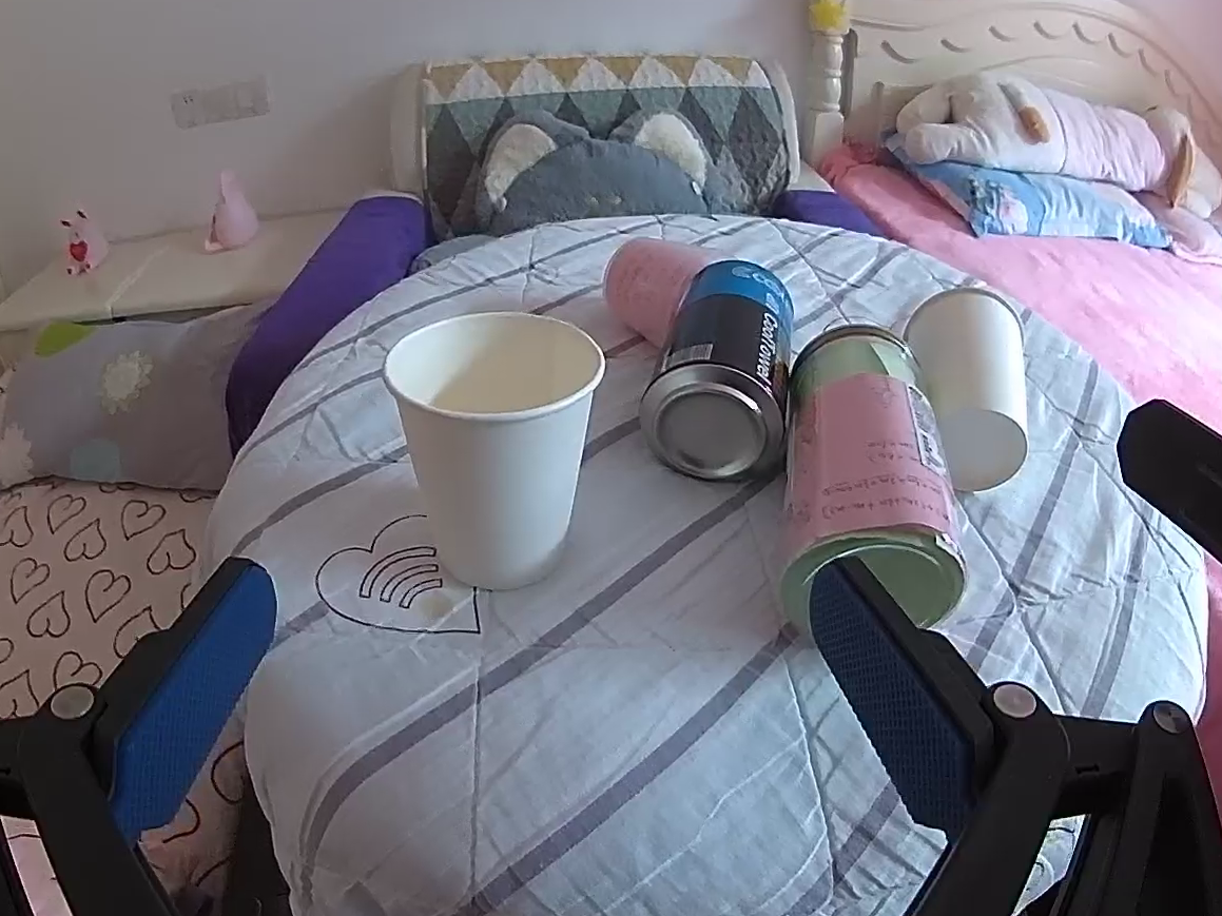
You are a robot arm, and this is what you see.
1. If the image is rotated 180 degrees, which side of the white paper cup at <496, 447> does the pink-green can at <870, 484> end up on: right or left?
Left
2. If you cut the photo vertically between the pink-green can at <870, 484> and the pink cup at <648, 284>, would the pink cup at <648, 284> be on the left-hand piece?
Yes
